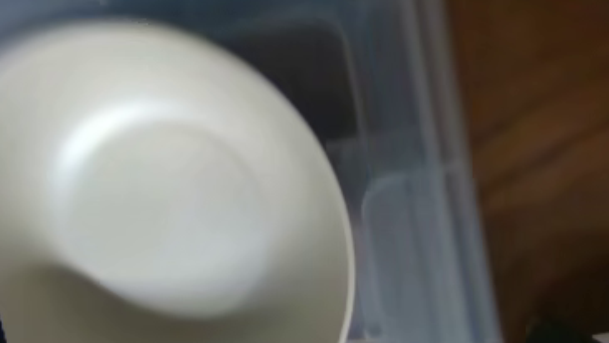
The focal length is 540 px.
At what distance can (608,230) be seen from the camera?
10.86 inches

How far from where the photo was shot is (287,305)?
0.23m

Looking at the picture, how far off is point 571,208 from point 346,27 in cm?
14.1

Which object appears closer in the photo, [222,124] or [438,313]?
[222,124]

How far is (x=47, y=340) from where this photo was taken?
23.2cm

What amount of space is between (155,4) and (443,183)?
175 millimetres

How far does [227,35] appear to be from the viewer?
10.83 inches

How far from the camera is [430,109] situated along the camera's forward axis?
0.900 feet

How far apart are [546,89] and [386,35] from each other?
81 mm

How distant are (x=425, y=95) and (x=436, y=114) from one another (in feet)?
0.04

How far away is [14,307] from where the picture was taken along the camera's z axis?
227mm

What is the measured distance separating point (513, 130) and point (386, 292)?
102 mm

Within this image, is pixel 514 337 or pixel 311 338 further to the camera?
pixel 514 337

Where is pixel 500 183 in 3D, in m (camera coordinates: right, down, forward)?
(0.096, 0.006, 0.276)

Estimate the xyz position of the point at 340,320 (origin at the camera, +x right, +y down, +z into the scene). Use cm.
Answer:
(1.2, 5.3, 19.6)

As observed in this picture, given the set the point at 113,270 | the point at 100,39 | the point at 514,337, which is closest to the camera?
the point at 100,39

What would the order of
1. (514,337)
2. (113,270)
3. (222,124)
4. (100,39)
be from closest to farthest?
(100,39), (222,124), (113,270), (514,337)

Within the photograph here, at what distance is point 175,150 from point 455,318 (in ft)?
0.54

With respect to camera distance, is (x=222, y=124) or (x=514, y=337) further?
(x=514, y=337)

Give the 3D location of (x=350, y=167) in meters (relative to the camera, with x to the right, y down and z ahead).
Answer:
(0.023, -0.002, 0.279)

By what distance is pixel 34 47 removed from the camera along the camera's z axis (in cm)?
19.3

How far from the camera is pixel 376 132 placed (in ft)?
0.91

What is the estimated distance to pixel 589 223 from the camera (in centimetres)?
27.6
